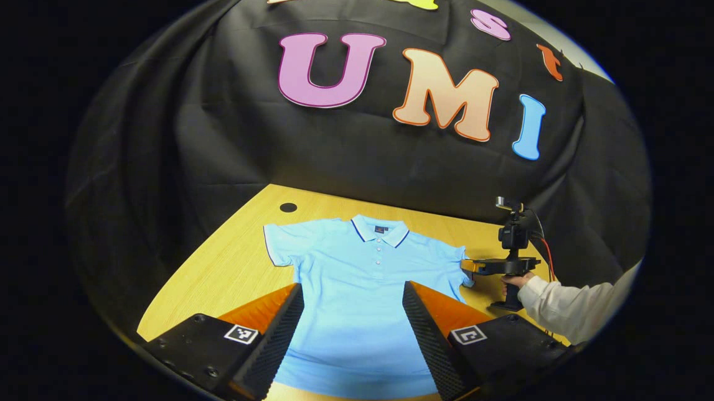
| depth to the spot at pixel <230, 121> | 52.5 centimetres |
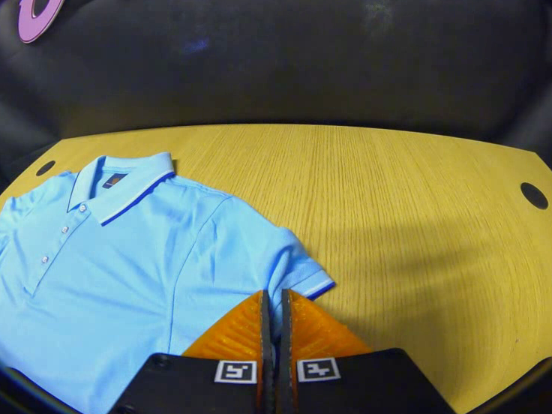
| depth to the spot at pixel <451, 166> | 22.8 centimetres |
